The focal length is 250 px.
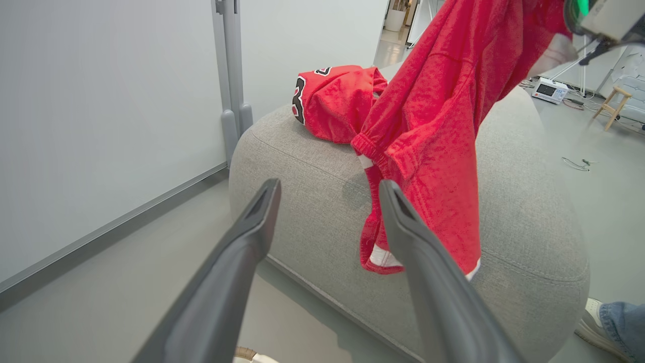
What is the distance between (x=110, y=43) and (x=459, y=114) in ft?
1.799

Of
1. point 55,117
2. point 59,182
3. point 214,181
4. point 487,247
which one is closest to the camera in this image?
point 487,247

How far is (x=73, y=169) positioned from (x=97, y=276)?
0.237m

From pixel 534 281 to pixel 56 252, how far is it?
0.782m

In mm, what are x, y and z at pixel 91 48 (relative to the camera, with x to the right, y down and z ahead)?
(-383, -204, 383)

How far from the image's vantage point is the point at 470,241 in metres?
0.226

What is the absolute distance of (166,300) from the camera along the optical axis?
480 mm

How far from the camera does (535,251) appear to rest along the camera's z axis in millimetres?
270

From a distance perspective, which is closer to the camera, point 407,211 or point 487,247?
point 407,211

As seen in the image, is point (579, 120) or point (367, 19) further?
point (579, 120)

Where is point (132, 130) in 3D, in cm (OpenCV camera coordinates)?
(-39.3, -8.6, 49.3)

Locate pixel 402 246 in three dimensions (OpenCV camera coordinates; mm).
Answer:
(27, 25, 83)

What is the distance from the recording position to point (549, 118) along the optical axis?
2.325 meters

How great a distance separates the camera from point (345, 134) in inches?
13.88

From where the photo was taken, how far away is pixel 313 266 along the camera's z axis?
39.8 cm

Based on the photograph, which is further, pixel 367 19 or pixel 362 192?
pixel 367 19

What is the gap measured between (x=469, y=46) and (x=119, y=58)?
1.787 feet

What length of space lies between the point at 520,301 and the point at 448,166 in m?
0.188

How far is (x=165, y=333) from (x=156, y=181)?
65.0 centimetres

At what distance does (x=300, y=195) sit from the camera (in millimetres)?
361

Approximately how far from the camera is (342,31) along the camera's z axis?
101.0 centimetres

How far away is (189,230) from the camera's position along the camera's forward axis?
24.60 inches

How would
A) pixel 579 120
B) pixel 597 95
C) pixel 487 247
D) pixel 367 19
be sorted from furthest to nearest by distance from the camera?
pixel 597 95, pixel 579 120, pixel 367 19, pixel 487 247
